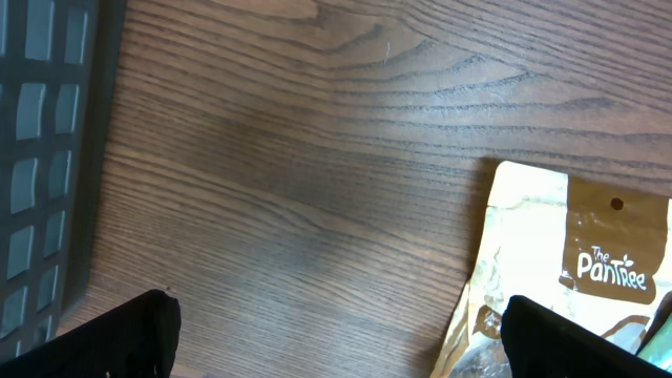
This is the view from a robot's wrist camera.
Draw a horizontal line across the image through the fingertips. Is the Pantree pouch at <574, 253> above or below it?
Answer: above
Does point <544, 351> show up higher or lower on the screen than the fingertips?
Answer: lower
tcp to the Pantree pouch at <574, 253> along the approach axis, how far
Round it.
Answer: 3in
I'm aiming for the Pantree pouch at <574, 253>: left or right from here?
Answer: right
